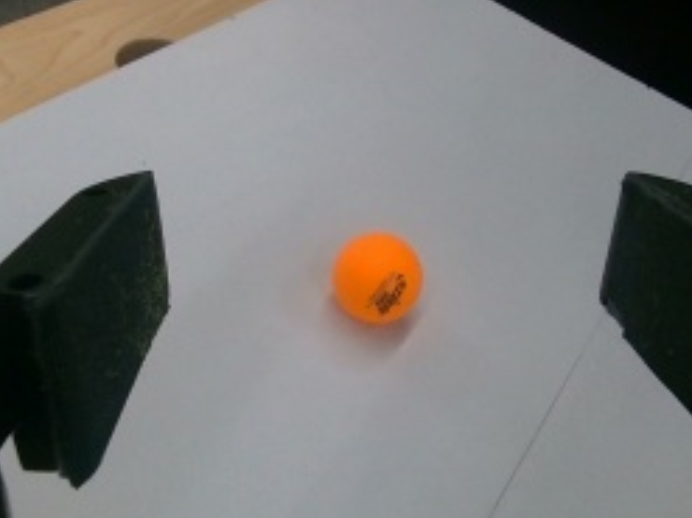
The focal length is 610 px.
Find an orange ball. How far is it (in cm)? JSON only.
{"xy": [379, 267], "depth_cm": 25.5}
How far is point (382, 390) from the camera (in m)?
0.261
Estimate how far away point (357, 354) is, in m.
0.269
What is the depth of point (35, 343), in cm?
7.1
